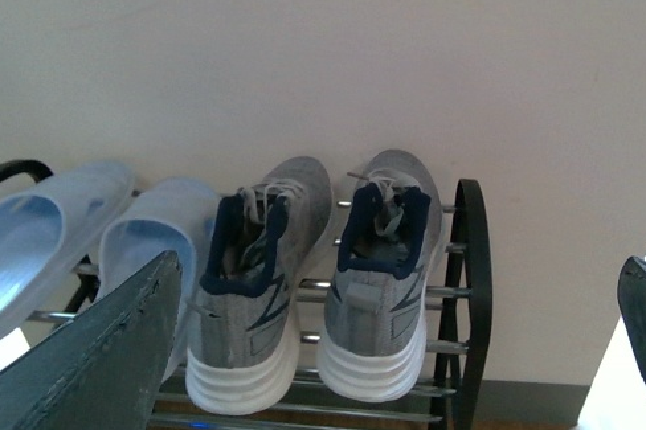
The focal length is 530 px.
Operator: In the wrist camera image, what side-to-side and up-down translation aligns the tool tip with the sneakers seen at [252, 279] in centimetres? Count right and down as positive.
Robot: [-8.5, 20.3]
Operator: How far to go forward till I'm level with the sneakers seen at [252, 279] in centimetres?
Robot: 20.9
